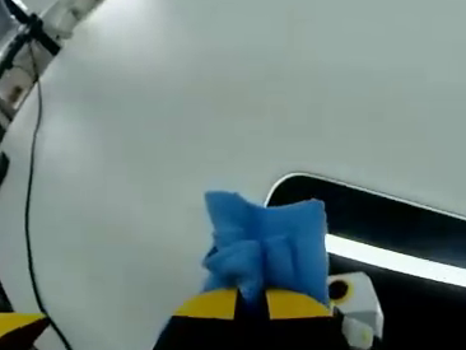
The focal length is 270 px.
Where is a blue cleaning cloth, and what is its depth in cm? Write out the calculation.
Pixel: (265, 246)
Edge pixels: (213, 246), (324, 248)
Span in the image = sqrt((324 - 213)^2 + (248 - 246)^2) = 111 px
True span: about 4.8 cm
Depth = focal length * true span / span in the image = 270 * 4.8 / 111 = 11.7 cm
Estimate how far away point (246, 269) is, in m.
0.100
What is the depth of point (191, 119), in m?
0.207
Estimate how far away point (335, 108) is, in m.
0.167
